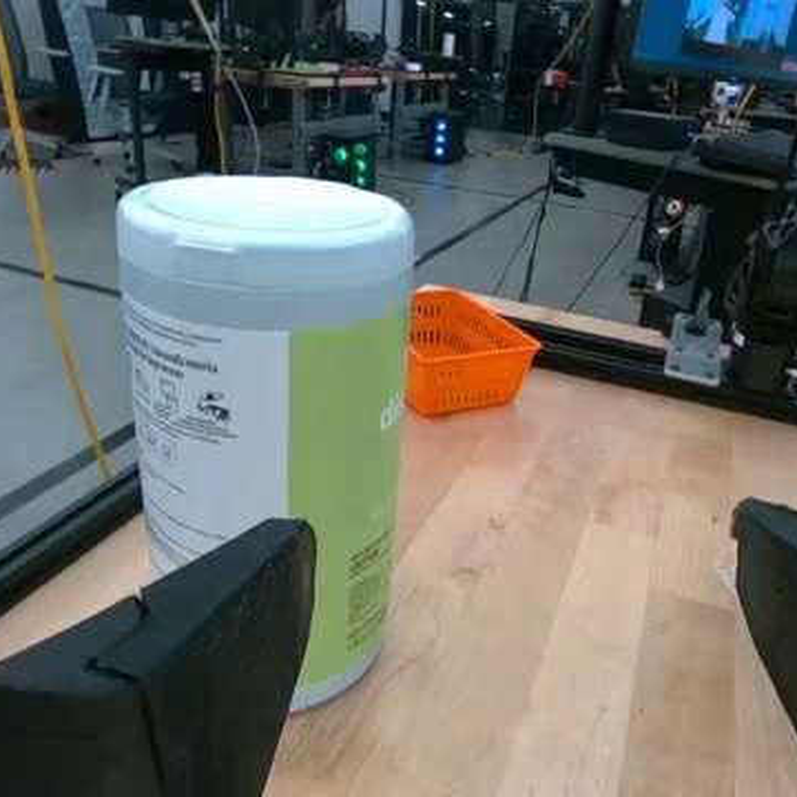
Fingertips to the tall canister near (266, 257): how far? 5.9 in
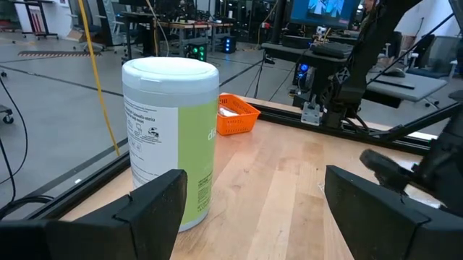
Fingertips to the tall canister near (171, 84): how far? 5.9 in
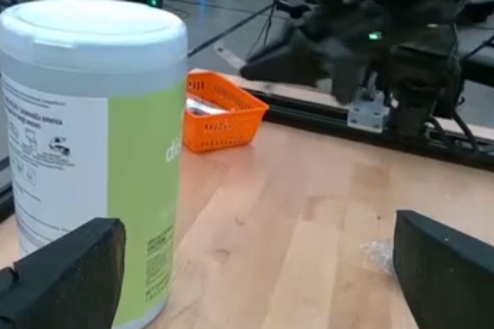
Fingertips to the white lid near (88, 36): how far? 6.2 in
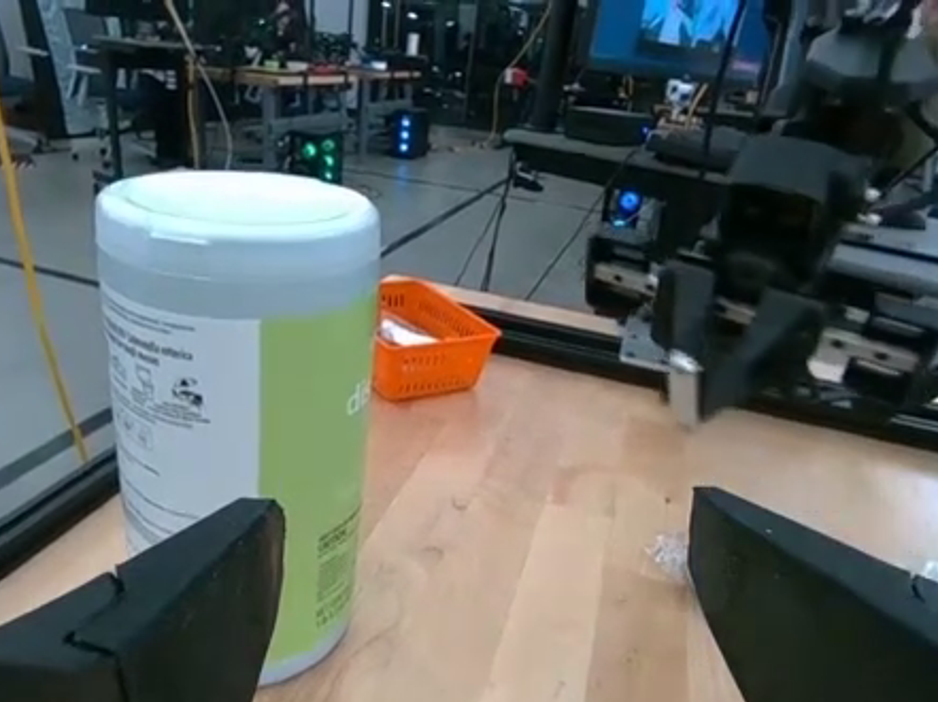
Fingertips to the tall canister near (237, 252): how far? 5.9 in
